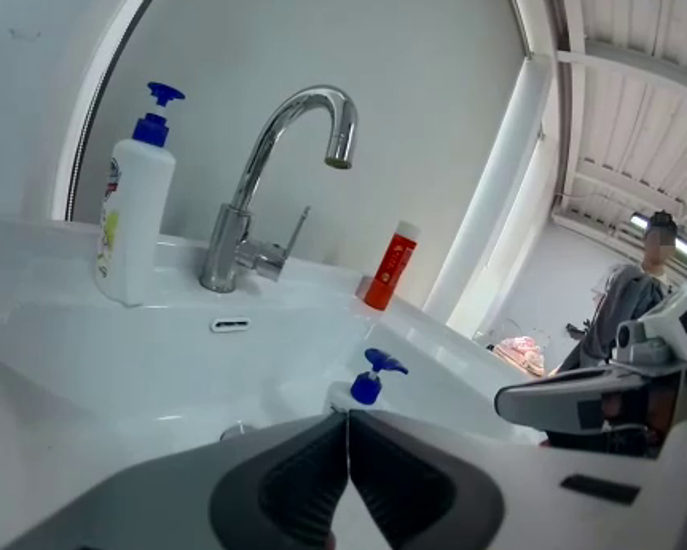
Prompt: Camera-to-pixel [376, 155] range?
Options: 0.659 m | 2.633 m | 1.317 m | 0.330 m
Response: 0.659 m

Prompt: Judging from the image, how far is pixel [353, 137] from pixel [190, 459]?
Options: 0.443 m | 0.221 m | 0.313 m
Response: 0.221 m

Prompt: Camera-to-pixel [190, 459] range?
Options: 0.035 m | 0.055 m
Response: 0.055 m

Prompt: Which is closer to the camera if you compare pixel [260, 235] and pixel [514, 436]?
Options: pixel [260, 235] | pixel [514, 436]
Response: pixel [514, 436]

